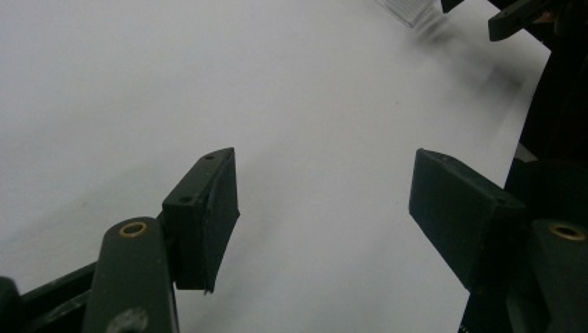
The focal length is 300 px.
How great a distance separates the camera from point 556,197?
11.03 inches

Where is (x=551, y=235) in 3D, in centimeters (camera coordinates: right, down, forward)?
(5.6, 1.5, 6.5)

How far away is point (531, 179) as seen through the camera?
29.8 cm

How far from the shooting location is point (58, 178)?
0.14m

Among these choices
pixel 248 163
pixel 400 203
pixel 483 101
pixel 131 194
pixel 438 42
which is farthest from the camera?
pixel 438 42

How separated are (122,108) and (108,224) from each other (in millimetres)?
66

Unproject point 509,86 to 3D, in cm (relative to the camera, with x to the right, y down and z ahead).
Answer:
(25.4, -9.4, 35.2)

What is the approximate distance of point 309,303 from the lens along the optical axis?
0.498 ft

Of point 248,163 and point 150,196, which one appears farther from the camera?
point 248,163

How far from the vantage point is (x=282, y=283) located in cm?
15.1

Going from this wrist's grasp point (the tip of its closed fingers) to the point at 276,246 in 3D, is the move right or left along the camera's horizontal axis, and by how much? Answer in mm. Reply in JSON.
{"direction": "left", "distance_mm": 19}

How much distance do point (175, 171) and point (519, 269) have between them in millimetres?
149

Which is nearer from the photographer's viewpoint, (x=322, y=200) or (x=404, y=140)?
(x=322, y=200)

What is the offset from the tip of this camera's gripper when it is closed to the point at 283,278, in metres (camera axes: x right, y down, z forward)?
(-0.015, 0.055, 0.042)

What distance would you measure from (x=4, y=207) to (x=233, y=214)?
0.339 feet

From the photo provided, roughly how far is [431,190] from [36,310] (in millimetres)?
105

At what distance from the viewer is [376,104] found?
0.25 m

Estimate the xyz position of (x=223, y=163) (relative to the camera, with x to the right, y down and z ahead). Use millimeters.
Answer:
(-22, -1, 95)

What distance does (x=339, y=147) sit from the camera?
0.21 m

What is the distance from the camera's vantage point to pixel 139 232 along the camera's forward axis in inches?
2.72

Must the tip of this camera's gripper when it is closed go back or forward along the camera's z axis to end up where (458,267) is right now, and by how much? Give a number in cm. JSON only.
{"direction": "back", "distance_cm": 2.7}

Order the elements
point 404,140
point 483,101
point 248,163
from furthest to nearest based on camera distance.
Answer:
1. point 483,101
2. point 404,140
3. point 248,163

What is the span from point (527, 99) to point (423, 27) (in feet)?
0.49

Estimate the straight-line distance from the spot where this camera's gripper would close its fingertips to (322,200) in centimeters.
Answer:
7.5

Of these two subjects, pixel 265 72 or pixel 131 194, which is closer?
pixel 131 194

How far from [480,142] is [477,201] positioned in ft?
0.77

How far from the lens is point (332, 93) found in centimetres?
23.4
